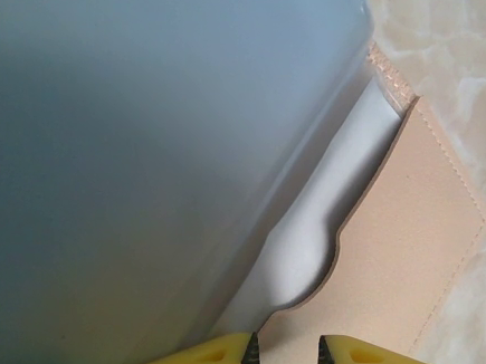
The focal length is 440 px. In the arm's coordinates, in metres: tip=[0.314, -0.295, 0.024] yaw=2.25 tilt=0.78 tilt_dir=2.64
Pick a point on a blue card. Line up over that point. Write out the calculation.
Blue card: at (135, 125)
Where the gripper would land: (262, 339)
Offset right in the picture ≈ -0.026 m
Offset up in the picture ≈ 0.048 m
Picture right, in the arm's axes = (cos(yaw), sin(yaw)) = (cos(2.25), sin(2.25)) = (-0.628, 0.778)
Picture up, in the arm's axes = (-sin(yaw), cos(yaw)) = (-0.778, -0.628)
Move = offset right × picture right + offset up × picture up = -0.026 × (-0.628, 0.778) + 0.048 × (-0.778, -0.628) = (-0.021, -0.050) m
Goal = tip + move = (0.314, -0.295) + (-0.021, -0.050) = (0.293, -0.345) m
Distance to move = √((-0.021)² + (-0.050)²) = 0.054 m
Lined up before moving (within 0.02 m)? 0.054 ≥ 0.02, so no
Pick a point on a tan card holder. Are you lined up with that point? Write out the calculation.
Tan card holder: at (414, 224)
Where the gripper would land: (262, 339)
Offset right in the picture ≈ 0.058 m
Offset up in the picture ≈ 0.018 m
Picture right, in the arm's axes = (cos(yaw), sin(yaw)) = (cos(2.25), sin(2.25)) = (-0.628, 0.778)
Picture up, in the arm's axes = (-sin(yaw), cos(yaw)) = (-0.778, -0.628)
Move = offset right × picture right + offset up × picture up = 0.058 × (-0.628, 0.778) + 0.018 × (-0.778, -0.628) = (-0.050, 0.034) m
Goal = tip + move = (0.314, -0.295) + (-0.050, 0.034) = (0.264, -0.261) m
Distance to move = √((-0.050)² + 0.034²) = 0.060 m
Lined up (within 0.02 m)? 0.060 ≥ 0.02, so no
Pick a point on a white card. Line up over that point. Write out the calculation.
White card: at (325, 202)
Where the gripper would land: (262, 339)
Offset right in the picture ≈ 0.019 m
Offset up in the picture ≈ 0.030 m
Picture right, in the arm's axes = (cos(yaw), sin(yaw)) = (cos(2.25), sin(2.25)) = (-0.628, 0.778)
Picture up, in the arm's axes = (-sin(yaw), cos(yaw)) = (-0.778, -0.628)
Move = offset right × picture right + offset up × picture up = 0.019 × (-0.628, 0.778) + 0.030 × (-0.778, -0.628) = (-0.035, -0.004) m
Goal = tip + move = (0.314, -0.295) + (-0.035, -0.004) = (0.279, -0.299) m
Distance to move = √((-0.035)² + (-0.004)²) = 0.035 m
Lined up before moving (within 0.02 m)? 0.035 ≥ 0.02, so no
